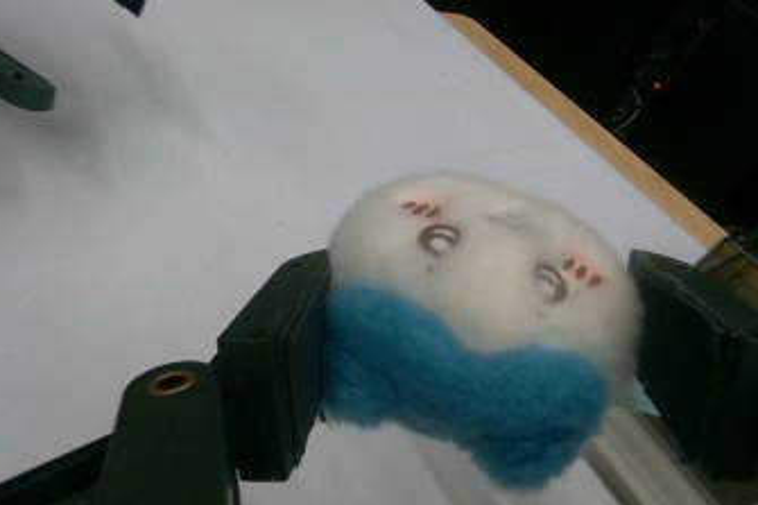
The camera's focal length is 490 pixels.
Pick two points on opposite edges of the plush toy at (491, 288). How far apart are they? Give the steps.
Physical size ≈ 4.3 cm
Opposite edges: (434, 436), (528, 195)
Apparent size = √((528 - 434)² + (436 - 195)²) = 259 px
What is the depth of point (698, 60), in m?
1.710
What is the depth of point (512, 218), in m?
0.080
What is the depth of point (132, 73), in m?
0.308
